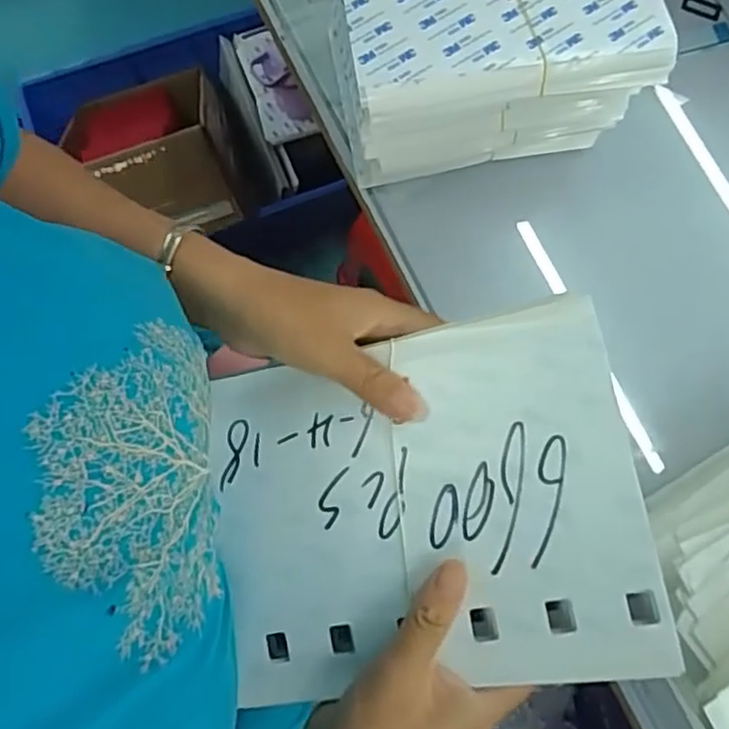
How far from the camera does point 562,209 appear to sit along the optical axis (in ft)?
1.981

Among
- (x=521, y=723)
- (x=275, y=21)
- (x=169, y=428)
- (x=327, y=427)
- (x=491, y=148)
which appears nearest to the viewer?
(x=169, y=428)

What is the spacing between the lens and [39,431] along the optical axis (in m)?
0.252

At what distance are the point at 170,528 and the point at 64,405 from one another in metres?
0.071

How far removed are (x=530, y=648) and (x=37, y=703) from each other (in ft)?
0.672

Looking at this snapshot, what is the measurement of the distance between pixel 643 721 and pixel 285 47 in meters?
0.686

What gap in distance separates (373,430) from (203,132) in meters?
0.804

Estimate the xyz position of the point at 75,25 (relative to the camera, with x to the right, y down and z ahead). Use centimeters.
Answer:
(-73.9, -87.5, 166.2)

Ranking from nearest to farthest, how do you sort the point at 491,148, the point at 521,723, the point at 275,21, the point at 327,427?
the point at 327,427
the point at 491,148
the point at 275,21
the point at 521,723

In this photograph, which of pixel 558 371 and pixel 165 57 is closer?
pixel 558 371

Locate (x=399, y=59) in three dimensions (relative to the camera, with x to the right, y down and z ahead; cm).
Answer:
(2.5, -21.0, 43.0)

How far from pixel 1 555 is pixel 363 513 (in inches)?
6.63

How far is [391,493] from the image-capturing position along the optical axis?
0.351 meters

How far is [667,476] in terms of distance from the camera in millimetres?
575

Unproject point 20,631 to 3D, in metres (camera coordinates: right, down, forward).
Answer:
(-0.109, 0.084, 0.236)

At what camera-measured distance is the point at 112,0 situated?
164.2 centimetres

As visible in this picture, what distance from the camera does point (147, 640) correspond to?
0.278 meters

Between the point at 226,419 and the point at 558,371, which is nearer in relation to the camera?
the point at 558,371

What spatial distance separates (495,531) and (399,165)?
0.336m

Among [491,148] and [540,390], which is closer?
[540,390]

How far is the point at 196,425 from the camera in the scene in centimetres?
31.8

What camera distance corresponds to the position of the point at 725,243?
567mm

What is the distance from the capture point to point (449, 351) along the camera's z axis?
0.351 meters
